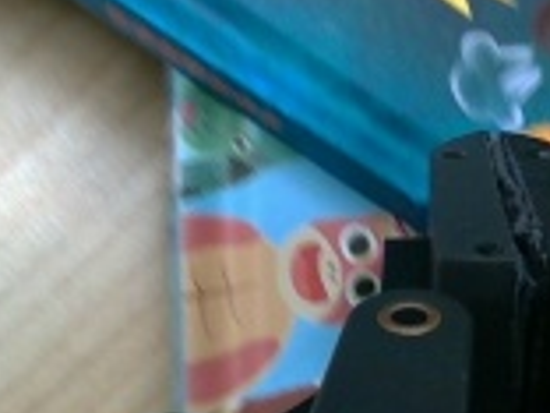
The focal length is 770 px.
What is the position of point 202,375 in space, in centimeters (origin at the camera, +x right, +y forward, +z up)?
(-0.9, 10.7, -2.3)

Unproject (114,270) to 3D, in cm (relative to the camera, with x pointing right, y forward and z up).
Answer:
(-2.4, 12.8, -1.0)

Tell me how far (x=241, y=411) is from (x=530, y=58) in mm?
70

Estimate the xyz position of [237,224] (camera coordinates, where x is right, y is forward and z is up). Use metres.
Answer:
(-0.005, 0.112, -0.002)

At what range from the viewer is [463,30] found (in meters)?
0.118

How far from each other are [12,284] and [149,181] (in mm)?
26

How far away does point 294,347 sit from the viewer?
110mm

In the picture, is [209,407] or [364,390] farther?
[209,407]

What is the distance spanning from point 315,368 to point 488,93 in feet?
0.162

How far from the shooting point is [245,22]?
0.365ft

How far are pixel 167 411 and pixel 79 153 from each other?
0.043m

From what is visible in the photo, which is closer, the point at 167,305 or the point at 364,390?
the point at 364,390

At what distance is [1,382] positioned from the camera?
12.1cm

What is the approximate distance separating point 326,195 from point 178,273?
2.4cm

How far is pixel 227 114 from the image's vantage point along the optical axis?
0.380 ft

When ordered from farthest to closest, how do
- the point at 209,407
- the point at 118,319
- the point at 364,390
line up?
the point at 118,319 > the point at 209,407 > the point at 364,390

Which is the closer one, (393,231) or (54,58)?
(393,231)

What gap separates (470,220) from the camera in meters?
0.082

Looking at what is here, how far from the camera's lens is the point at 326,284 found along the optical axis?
0.370ft

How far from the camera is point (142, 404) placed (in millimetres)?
124

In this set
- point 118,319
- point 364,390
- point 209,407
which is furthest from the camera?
point 118,319

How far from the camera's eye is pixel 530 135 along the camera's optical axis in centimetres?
10.1

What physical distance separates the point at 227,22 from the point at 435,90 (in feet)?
0.103
